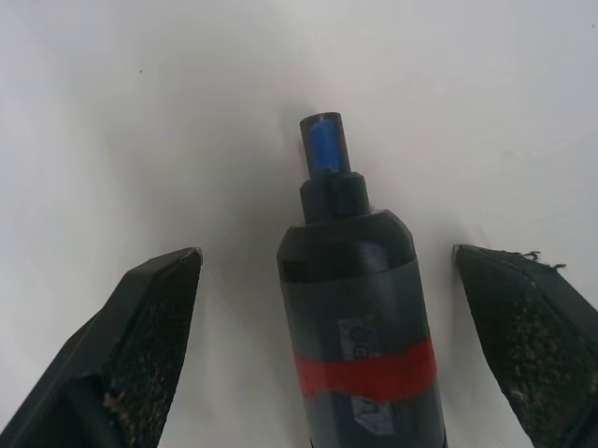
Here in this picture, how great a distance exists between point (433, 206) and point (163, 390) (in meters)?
0.08

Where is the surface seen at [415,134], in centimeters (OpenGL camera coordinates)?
(3.2, 2.5, -9.8)

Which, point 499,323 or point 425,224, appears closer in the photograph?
point 499,323

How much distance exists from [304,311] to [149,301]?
1.29 inches

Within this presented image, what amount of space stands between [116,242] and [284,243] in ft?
0.18

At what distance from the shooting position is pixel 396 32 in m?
0.10

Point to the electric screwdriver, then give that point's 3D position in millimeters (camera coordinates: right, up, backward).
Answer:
[361, 316], at (14, -19, -78)

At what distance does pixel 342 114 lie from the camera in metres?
0.10

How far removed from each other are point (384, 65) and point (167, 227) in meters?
0.07

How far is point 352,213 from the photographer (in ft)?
0.28

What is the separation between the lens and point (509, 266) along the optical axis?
0.249ft

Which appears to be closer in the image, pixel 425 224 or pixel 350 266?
pixel 350 266

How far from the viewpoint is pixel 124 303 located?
0.07 meters

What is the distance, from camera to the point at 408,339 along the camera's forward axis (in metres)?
0.08

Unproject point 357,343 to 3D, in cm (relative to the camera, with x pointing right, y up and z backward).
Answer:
(1.3, -2.5, -7.9)

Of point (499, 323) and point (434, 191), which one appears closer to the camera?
point (499, 323)

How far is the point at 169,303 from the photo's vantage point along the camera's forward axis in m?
0.08

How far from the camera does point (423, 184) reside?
3.91 inches
